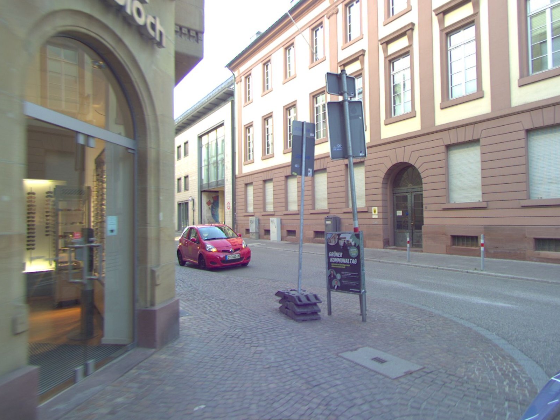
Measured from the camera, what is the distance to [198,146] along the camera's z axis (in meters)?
34.9

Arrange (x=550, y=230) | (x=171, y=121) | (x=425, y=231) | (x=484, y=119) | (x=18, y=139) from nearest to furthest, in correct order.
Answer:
(x=18, y=139) < (x=171, y=121) < (x=550, y=230) < (x=484, y=119) < (x=425, y=231)

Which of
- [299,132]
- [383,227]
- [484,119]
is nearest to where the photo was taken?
[299,132]

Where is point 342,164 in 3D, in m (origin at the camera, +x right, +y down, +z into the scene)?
(3.24, -2.26, 17.81)

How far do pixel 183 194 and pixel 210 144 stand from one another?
26.6ft

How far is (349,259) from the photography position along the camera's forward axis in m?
12.9

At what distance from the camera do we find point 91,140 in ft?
10.9

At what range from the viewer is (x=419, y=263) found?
11371 millimetres

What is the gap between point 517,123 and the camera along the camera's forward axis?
11.2 m

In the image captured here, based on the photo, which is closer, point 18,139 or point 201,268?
point 18,139

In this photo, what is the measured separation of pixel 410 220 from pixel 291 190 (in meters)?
8.49

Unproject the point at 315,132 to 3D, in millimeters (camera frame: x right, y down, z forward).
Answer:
(593, -1229, 5716)

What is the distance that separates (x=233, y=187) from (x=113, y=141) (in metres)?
25.0

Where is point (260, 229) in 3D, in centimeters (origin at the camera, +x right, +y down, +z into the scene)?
(-136, 128, 2459)

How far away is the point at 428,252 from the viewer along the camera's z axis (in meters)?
13.4

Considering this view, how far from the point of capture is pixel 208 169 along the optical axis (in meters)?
33.2

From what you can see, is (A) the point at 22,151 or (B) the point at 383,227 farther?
(B) the point at 383,227

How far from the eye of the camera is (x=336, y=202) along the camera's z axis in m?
18.3

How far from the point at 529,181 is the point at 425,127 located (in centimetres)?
430

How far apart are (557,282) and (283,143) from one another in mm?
16518

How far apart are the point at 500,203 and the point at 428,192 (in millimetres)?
2693

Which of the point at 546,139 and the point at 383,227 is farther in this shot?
the point at 383,227

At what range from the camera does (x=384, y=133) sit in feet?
51.6
